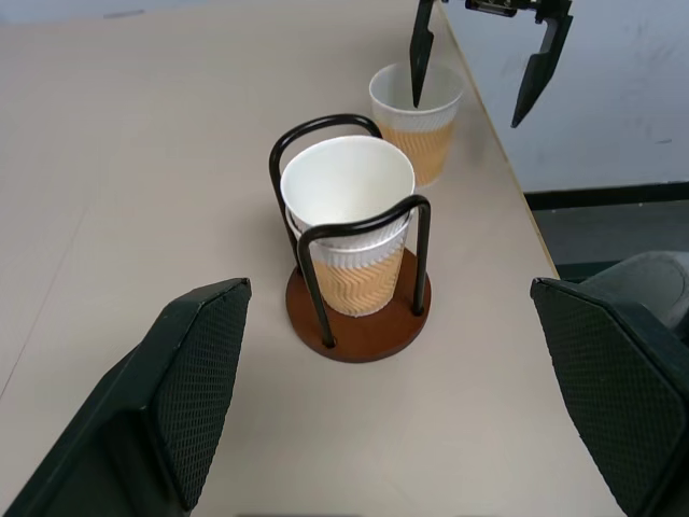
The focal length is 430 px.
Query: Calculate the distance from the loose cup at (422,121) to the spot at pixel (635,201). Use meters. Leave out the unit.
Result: 1.053
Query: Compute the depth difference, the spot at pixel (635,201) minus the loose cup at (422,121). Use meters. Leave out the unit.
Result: 0.783
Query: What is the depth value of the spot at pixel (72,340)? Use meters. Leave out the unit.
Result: 0.305
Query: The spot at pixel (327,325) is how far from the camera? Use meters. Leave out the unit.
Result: 0.253
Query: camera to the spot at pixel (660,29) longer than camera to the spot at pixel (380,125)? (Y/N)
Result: Y
